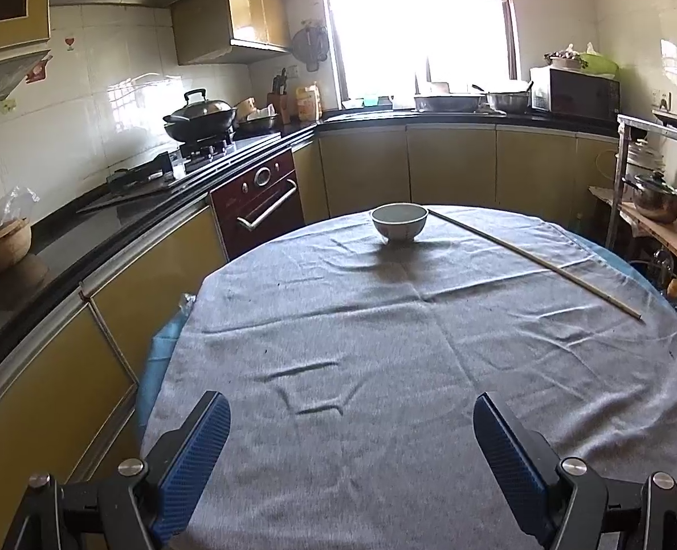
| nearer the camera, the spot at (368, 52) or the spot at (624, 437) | the spot at (624, 437) |
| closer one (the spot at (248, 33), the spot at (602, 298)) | the spot at (602, 298) |
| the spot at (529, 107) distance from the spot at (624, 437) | 6.4 feet |
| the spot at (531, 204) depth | 5.0 feet |
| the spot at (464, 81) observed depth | 6.2 feet |
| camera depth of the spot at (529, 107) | 5.3 feet |
